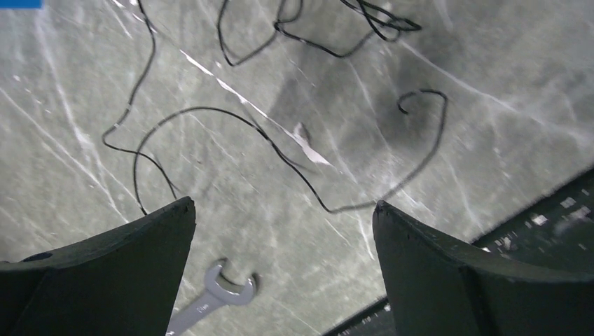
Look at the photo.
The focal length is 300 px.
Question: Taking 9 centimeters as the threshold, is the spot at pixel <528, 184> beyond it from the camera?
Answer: yes

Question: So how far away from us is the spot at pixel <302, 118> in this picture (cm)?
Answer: 18.3 centimeters

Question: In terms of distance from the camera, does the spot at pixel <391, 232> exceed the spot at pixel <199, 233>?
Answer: no

